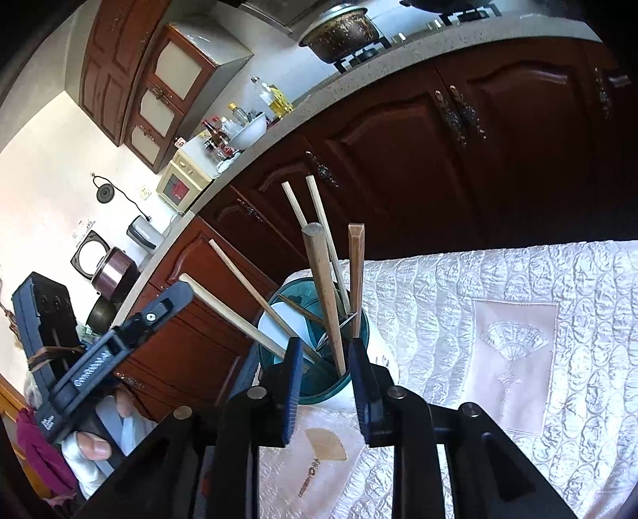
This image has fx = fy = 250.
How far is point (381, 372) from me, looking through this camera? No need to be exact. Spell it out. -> nine centimetres
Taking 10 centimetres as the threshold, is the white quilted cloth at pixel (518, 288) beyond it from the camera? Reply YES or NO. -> YES
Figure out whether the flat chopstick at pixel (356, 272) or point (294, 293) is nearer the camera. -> the flat chopstick at pixel (356, 272)
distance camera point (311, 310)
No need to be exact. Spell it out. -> twenty-seven centimetres
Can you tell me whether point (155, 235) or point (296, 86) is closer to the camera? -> point (296, 86)
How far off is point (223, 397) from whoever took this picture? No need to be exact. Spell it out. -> one hundred nineteen centimetres
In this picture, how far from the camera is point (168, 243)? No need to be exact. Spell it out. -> one hundred centimetres
